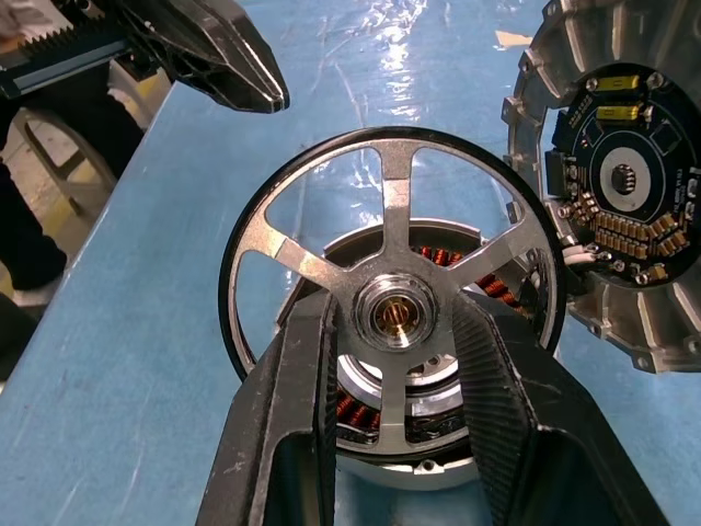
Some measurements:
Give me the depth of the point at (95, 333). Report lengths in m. 0.197 metres
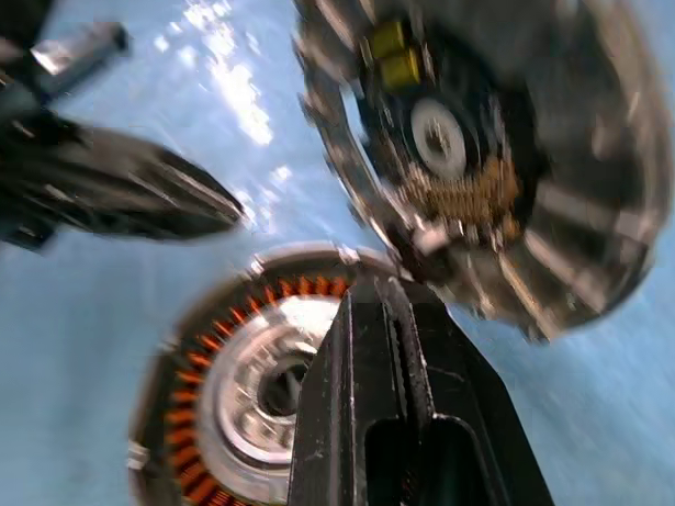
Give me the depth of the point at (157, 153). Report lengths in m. 0.126 metres
